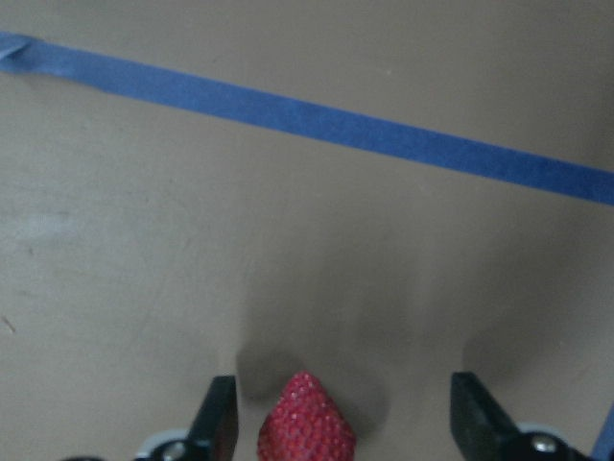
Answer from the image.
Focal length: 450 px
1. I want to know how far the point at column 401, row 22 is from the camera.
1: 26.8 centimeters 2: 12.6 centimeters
2
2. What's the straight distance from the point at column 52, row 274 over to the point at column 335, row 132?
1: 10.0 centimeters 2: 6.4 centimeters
1
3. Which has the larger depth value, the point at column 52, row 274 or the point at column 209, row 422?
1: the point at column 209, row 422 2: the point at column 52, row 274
2
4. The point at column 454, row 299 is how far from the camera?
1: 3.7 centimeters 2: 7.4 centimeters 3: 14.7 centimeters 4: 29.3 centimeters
3
